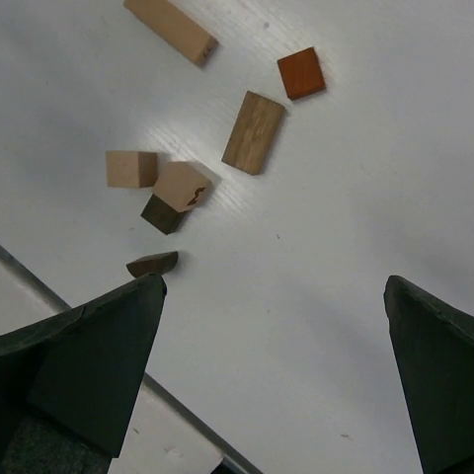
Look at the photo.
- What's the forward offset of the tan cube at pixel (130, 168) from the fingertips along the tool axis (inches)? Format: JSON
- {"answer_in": 6.3}
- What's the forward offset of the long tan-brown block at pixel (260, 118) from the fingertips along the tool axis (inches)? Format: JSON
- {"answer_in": 7.1}
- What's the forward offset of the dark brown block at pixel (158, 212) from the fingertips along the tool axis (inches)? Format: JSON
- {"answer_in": 5.7}
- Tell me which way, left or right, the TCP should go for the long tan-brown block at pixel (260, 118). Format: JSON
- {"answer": "left"}
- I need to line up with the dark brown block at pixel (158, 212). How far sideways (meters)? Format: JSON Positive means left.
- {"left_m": 0.106}
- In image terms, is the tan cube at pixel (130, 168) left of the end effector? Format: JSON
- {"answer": true}
